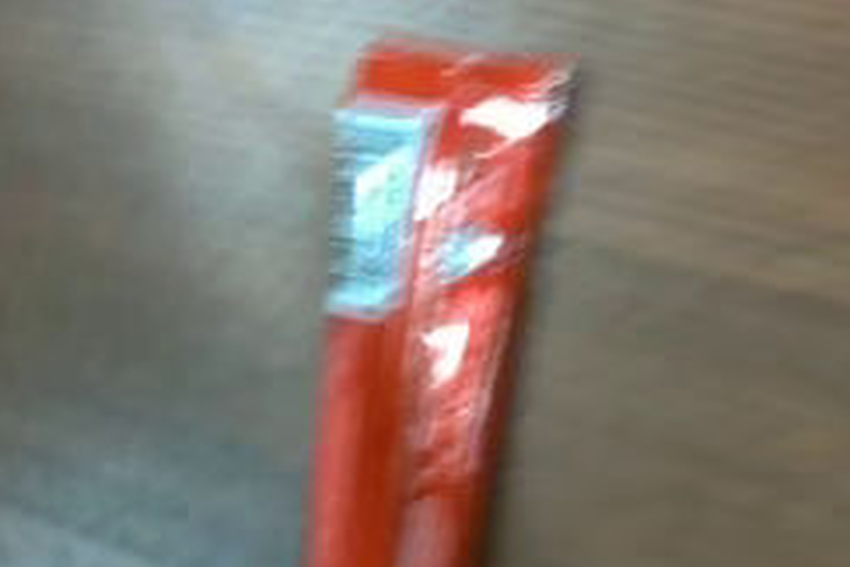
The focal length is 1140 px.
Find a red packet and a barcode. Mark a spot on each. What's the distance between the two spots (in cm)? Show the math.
Red packet: pixel (449, 120), depth: about 17.7 cm
Barcode: pixel (379, 138), depth: about 18.1 cm
Gap across the image: about 1.1 cm
Depth gap = 18.1 - 17.7 = 0.4 cm
Total distance = sqrt(gap across the image^2 + depth gap^2) = sqrt(1.1^2 + 0.4^2) = 1.2 cm
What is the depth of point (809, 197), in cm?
16.2
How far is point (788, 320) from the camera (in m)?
0.165
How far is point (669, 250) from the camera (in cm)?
17.0
